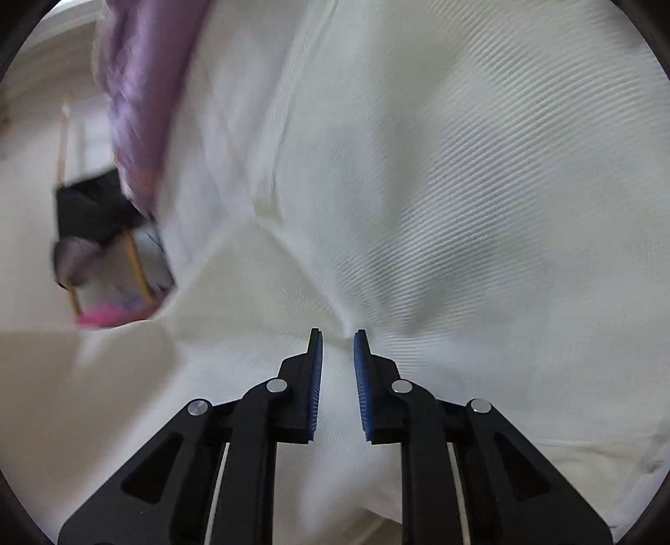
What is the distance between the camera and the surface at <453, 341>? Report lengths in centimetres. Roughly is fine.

18 centimeters.

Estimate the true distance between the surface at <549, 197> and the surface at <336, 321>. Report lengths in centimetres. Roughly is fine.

18 centimeters.

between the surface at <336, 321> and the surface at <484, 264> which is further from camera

The surface at <336, 321>.

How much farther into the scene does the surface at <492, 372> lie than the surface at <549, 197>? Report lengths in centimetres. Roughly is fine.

6 centimeters.

